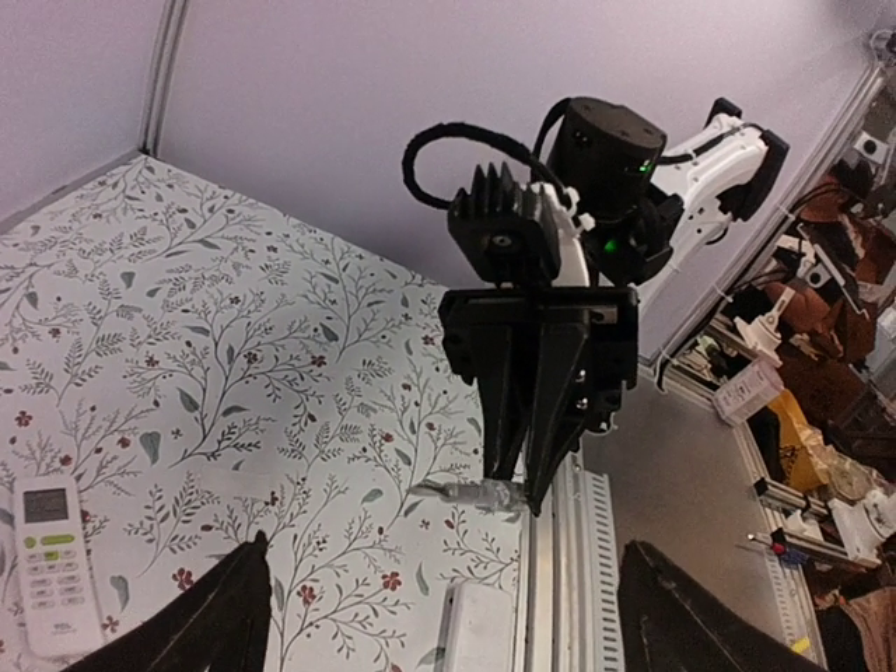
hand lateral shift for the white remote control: 29.1 cm left
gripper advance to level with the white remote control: 10.5 cm
